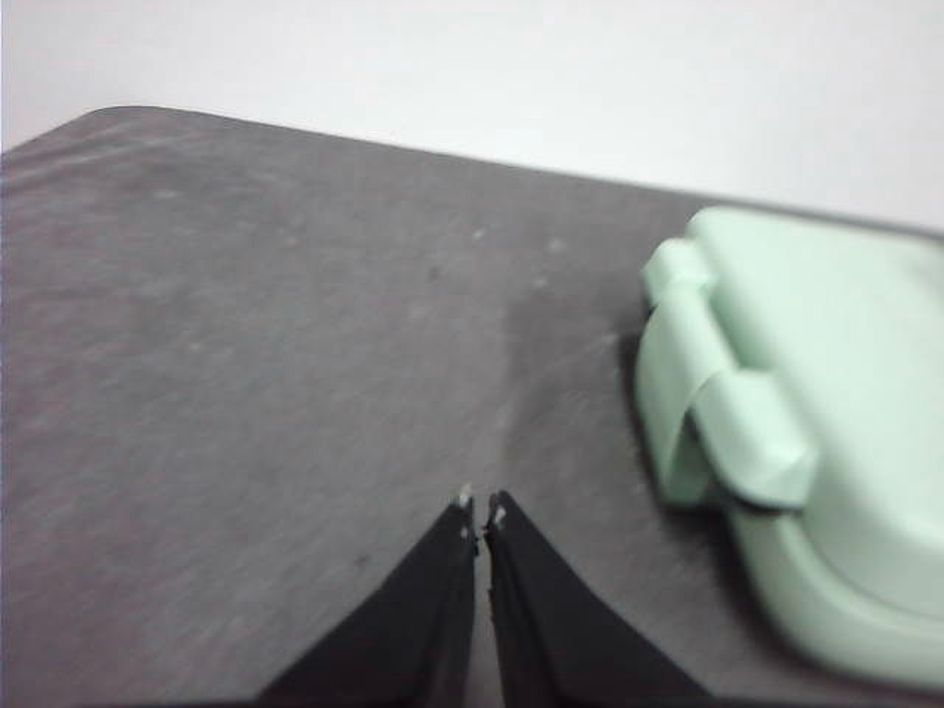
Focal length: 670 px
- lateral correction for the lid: right 125 mm
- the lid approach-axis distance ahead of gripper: 154 mm
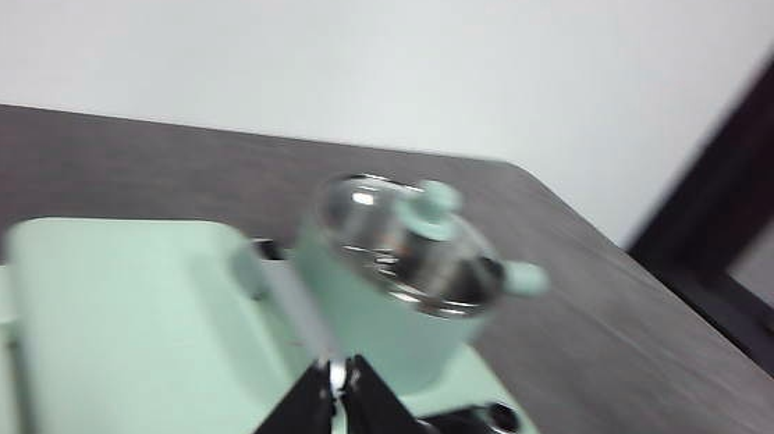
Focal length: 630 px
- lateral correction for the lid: right 44 mm
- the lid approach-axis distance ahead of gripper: 323 mm
